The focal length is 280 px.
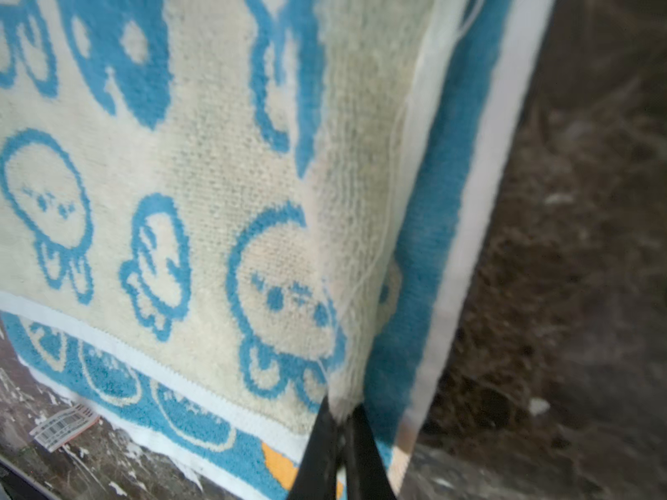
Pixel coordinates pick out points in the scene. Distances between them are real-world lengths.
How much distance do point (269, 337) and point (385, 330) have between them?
40 mm

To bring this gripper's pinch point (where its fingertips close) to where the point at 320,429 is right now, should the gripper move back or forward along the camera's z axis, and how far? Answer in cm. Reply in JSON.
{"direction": "back", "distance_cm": 1.9}

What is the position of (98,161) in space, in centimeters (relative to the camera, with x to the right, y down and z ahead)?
(-7.9, -2.8, 9.7)

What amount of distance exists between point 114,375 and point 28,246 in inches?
2.75

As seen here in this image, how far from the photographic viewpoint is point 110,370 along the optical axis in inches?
5.83

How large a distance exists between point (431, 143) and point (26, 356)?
27.6 centimetres

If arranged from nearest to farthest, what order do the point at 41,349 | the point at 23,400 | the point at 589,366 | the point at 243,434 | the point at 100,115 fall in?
the point at 589,366, the point at 100,115, the point at 243,434, the point at 41,349, the point at 23,400

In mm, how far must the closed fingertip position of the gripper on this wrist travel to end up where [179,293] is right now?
68

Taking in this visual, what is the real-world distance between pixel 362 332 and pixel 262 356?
0.137 ft

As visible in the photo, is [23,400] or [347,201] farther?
[23,400]

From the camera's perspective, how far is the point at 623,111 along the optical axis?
4.9cm

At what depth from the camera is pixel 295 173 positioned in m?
0.073

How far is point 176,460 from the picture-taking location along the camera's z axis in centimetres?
16.3

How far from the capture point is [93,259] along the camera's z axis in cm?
11.8

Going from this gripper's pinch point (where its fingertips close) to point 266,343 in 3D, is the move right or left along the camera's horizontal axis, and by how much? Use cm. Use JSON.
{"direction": "left", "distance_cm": 2.5}

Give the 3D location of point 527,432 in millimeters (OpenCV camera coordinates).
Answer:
(53, 46, 74)

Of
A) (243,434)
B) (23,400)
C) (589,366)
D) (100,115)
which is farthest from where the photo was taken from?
(23,400)

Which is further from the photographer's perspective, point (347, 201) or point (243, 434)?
point (243, 434)

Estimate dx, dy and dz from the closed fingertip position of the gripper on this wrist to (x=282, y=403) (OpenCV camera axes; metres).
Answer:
(-0.020, 0.002, 0.010)

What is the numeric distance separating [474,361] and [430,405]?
2.1cm

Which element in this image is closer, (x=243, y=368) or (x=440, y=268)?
(x=440, y=268)

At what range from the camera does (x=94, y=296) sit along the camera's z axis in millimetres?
127

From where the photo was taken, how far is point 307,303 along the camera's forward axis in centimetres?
8.7

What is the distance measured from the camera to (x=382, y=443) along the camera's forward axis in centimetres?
9.4

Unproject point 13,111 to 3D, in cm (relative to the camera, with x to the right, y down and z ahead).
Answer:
(-11.6, -4.7, 10.6)

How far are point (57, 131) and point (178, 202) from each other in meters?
0.054

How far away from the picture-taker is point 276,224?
81 mm
